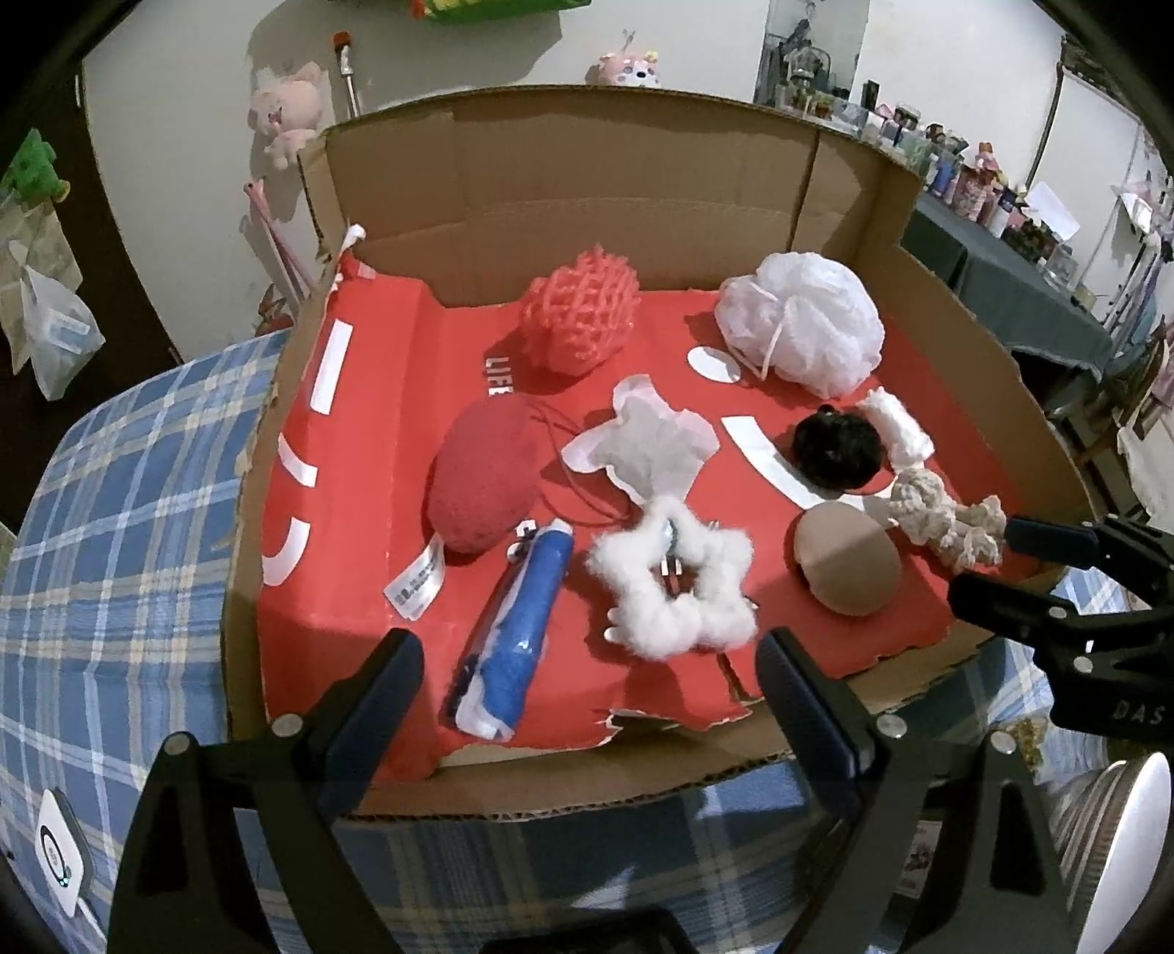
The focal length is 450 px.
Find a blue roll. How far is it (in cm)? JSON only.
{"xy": [514, 635], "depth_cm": 13.3}
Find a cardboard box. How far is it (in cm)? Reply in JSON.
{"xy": [610, 206], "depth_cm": 21.7}
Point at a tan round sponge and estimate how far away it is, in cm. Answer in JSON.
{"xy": [848, 562], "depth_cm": 16.7}
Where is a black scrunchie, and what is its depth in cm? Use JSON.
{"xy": [837, 448], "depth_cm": 17.4}
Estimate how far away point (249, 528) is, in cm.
10.5
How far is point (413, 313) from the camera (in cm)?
21.5
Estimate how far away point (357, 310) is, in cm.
19.6
